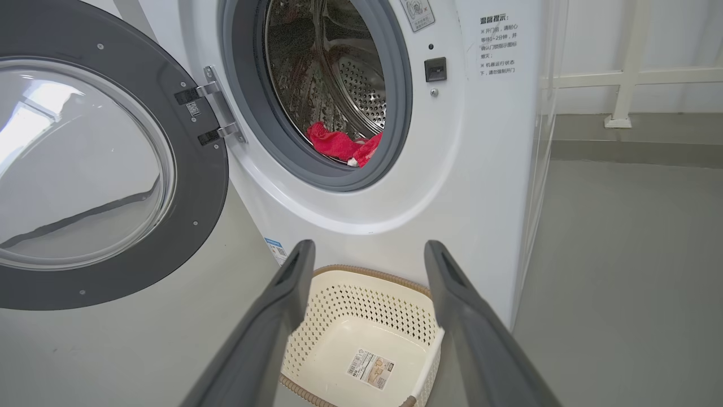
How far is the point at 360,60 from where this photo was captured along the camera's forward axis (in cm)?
70.7

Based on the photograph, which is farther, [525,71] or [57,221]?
[57,221]

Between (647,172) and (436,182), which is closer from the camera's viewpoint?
(436,182)

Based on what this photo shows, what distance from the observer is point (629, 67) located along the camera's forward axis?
829 mm

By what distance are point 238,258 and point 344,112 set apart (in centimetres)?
62.8

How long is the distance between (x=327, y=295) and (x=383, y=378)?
200mm

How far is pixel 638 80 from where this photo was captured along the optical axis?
0.843 metres

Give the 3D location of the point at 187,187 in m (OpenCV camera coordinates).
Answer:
(-0.325, -0.077, 0.508)

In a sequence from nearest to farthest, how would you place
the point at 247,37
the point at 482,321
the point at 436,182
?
the point at 482,321
the point at 436,182
the point at 247,37

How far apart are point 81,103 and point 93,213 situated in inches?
6.90

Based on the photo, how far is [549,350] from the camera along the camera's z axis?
1.610 feet

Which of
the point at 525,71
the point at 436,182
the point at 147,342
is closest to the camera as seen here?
the point at 525,71

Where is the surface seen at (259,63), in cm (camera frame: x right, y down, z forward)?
(-18.8, -30.2, 49.8)

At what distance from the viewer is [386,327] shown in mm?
595

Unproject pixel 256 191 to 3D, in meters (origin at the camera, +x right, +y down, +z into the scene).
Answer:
(-0.235, -0.082, 0.616)

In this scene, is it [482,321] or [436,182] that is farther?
[436,182]

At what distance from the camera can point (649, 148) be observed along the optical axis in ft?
2.713

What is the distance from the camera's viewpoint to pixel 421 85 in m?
0.310

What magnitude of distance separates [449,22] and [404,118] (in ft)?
0.359

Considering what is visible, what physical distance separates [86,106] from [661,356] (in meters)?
0.992

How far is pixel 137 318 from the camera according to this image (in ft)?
2.813

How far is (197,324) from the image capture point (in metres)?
0.764

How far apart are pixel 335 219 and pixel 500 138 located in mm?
336
